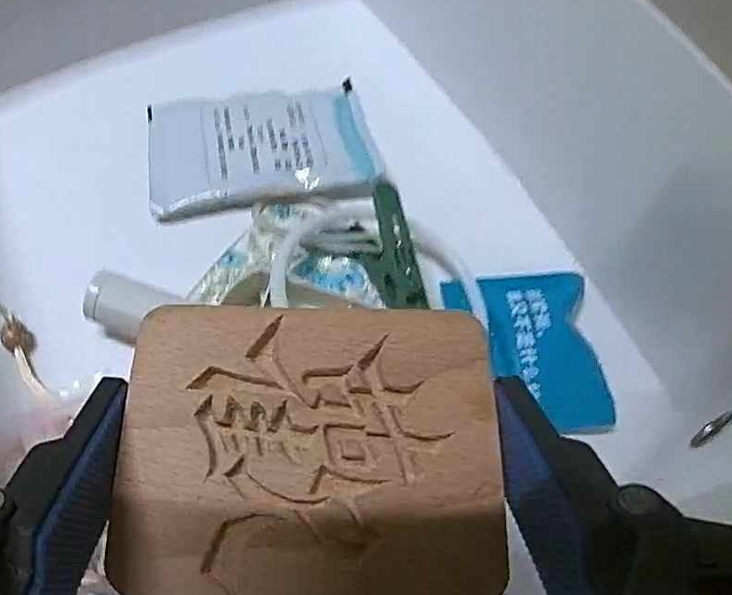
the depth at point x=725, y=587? The camera is 0.063 m from point x=725, y=587.
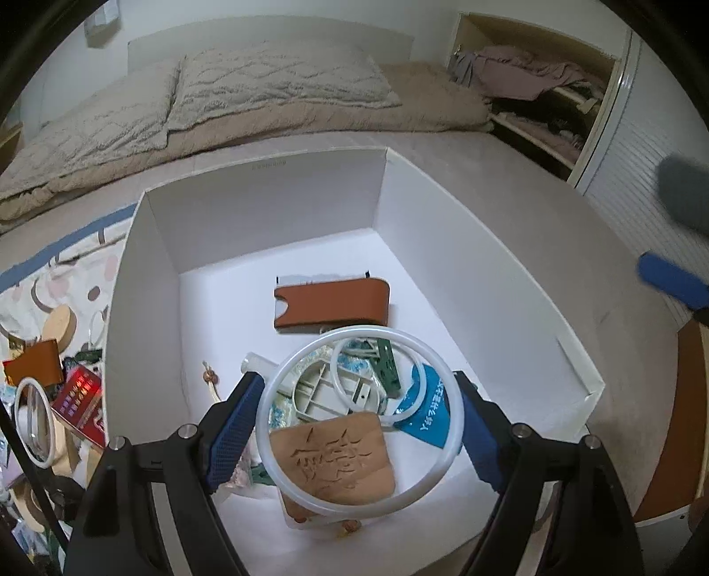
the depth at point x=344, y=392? The camera is 0.186 m from point x=344, y=392.
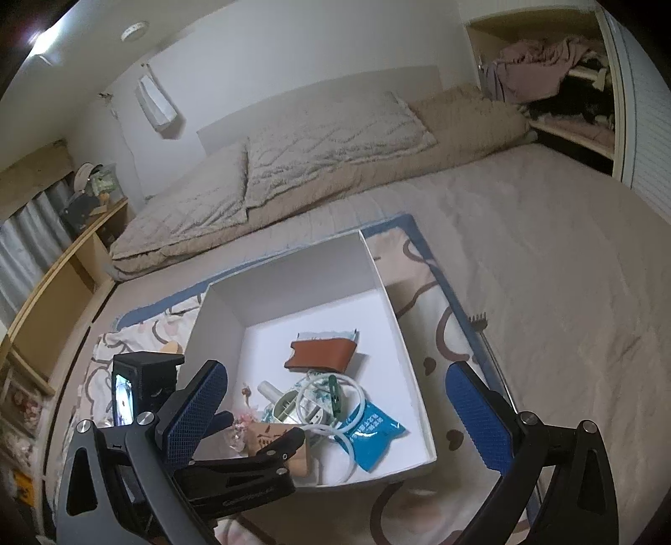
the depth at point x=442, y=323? The camera is 0.294 m from point x=442, y=323.
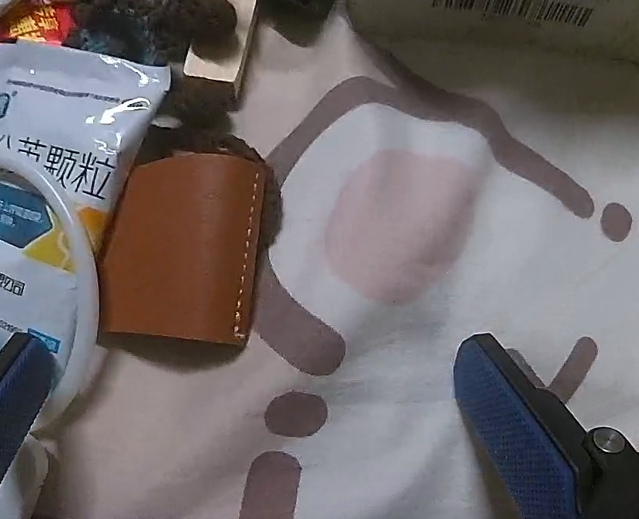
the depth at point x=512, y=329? The camera is 0.111 m from point x=512, y=329.
